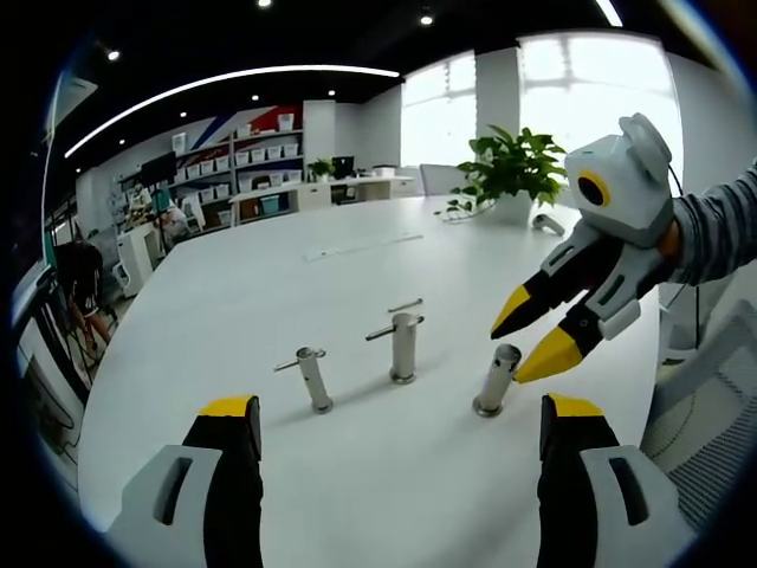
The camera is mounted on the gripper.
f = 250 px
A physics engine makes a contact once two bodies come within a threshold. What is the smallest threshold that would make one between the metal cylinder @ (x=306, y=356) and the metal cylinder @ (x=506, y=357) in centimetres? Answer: 12
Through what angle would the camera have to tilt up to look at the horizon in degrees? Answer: 27
